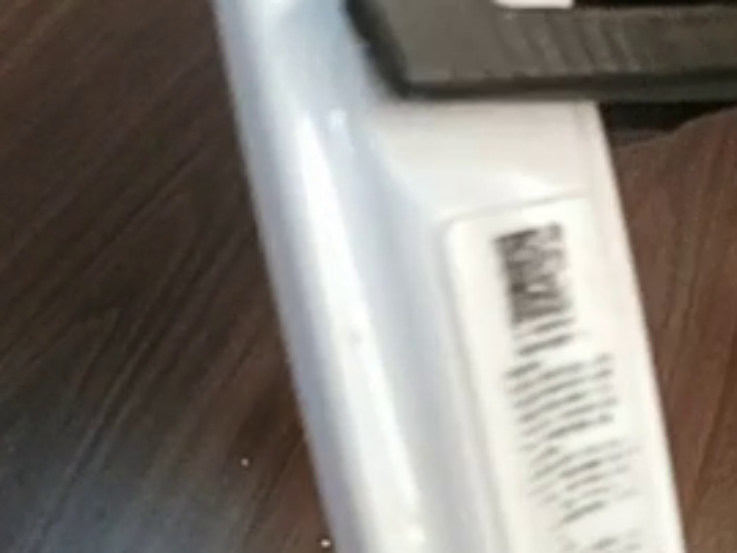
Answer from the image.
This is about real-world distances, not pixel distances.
> How far apart, point to point, are the point at (655, 37) and the point at (598, 133)?
1.4 cm
> Distance from camera: which is greater, the point at (683, 89) or the point at (182, 56)?
the point at (182, 56)
> Tell me how far into the scene the point at (655, 37) sits, measured from the camera.
10.5 cm
> Give me the depth of the point at (204, 257).
38.2 cm
> Which object, the point at (254, 26) or the point at (262, 386), has more distance to the camera?
the point at (262, 386)
